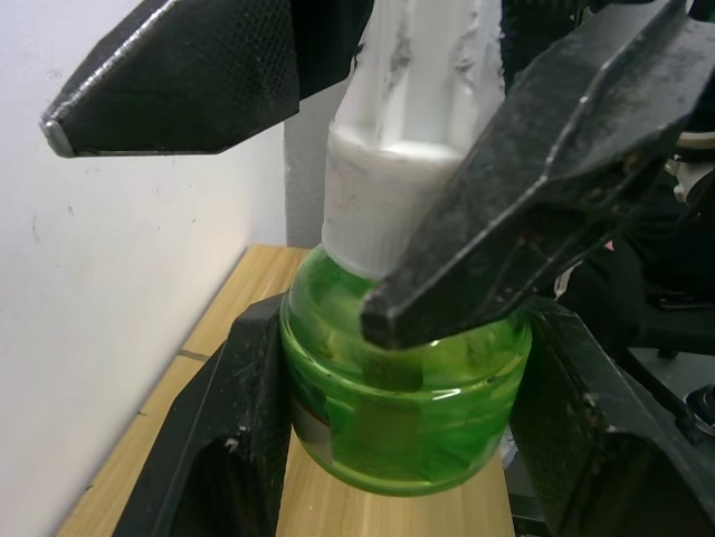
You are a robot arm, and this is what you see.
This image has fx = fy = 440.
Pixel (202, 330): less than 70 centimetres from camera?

Yes

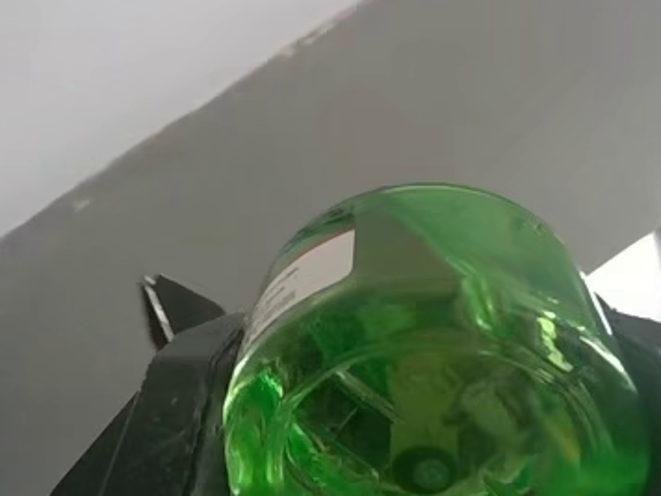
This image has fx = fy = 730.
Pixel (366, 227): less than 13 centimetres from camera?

Yes

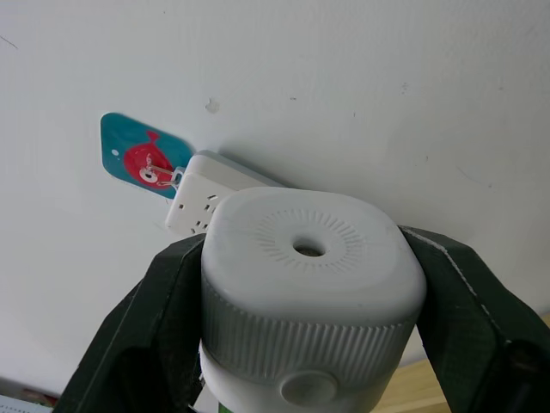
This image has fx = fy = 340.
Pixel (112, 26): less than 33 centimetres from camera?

Yes

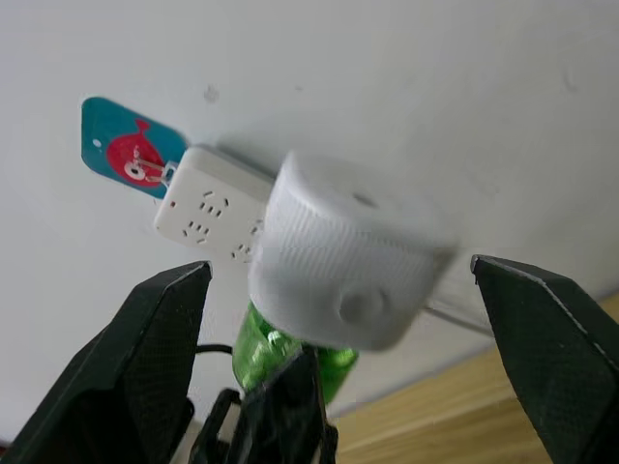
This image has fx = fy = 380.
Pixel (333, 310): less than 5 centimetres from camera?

No

